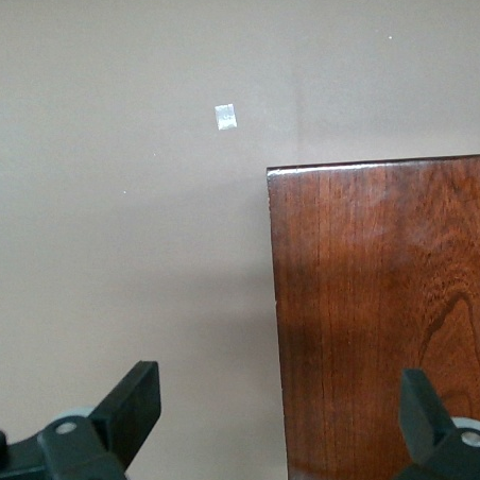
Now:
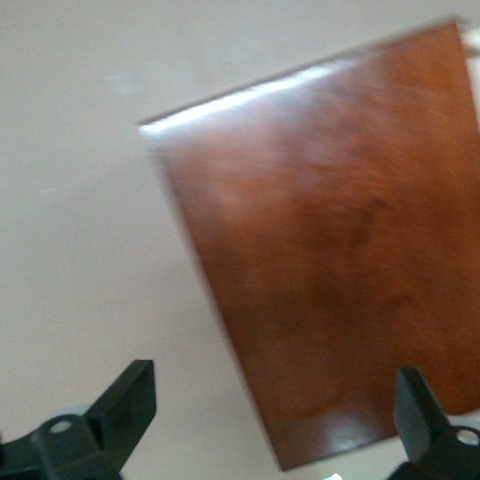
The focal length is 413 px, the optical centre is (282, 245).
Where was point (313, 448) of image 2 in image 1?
out of view
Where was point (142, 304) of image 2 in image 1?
[181, 323]
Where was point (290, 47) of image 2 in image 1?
[389, 122]
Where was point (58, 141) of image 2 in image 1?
[151, 151]
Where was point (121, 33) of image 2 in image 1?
[239, 71]
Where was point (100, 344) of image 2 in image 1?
[128, 351]
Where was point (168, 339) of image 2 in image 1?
[195, 363]
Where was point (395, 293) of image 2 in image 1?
[454, 386]
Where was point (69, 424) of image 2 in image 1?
on the gripper
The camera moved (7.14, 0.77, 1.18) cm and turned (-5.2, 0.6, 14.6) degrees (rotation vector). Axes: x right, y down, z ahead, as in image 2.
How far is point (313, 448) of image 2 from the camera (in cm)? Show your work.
Same point in image 1: out of view, so can't triangulate
Depth ≈ 38.9 cm
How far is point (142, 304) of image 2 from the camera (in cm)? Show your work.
Same point in image 1: (181, 323)
Lens distortion: small
Corrected for the turn = (181, 323) rotated by (5.2, -0.6, -14.6) degrees = (196, 308)
Parallax in x = 196 - 142 = 54 px
Pixels from centre = 196 - 282 = -86 px
Depth = (focal length · move right - pixels from centre · move ahead) / parallax = (413 · 7.14 - (-86) · 1.18) / 54 = (2948.82 - (-101.48)) / 54 = 3050.3 / 54 = 56.5 cm
